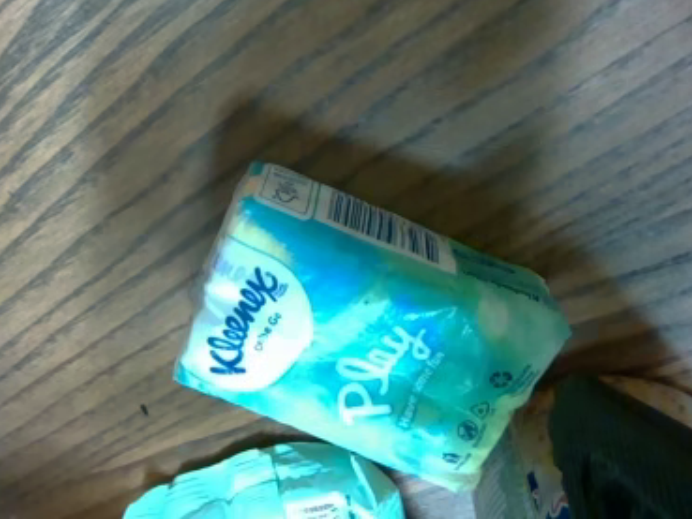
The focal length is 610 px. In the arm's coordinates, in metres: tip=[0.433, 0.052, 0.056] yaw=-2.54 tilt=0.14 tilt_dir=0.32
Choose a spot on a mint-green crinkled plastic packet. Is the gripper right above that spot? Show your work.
Mint-green crinkled plastic packet: pixel (374, 334)
Where the gripper would land: (285, 284)
Gap right in the image ≈ 0.018 m
Gap up in the image ≈ -0.010 m
Image right, in the arm's axes = (cos(yaw), sin(yaw)) = (cos(-2.54), sin(-2.54)) = (-0.824, -0.566)
Image up, in the arm's axes = (-sin(yaw), cos(yaw)) = (0.566, -0.824)
Move = gap right × image right + gap up × image up = 0.018 × (-0.824, -0.566) + (-0.010) × (0.566, -0.824) = (-0.020, -0.002) m
Target = tip + move = (0.433, 0.052) + (-0.020, -0.002) = (0.413, 0.050) m
Distance to move = √((-0.020)² + (-0.002)²) = 0.02010 m
Lined up (within 0.02 m)? 0.02010 ≥ 0.02, so no
